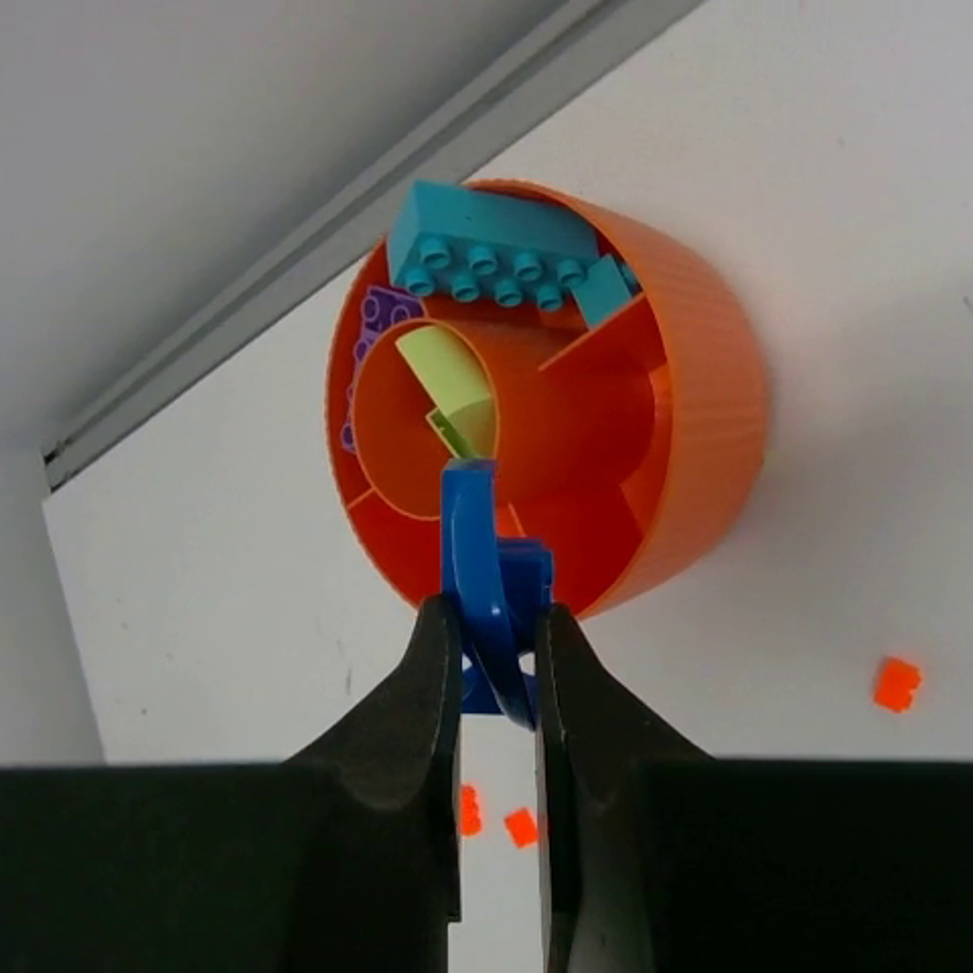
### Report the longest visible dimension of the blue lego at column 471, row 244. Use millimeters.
Roughly 69 mm.

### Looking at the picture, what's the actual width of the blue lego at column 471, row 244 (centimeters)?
I'd say 3.4 cm.

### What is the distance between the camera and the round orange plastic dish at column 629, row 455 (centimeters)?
It's about 29.9 cm away.

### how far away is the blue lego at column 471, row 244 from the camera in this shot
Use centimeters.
Roughly 24.9 cm from the viewpoint.

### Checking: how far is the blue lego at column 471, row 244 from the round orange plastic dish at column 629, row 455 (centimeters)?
About 9.8 cm.

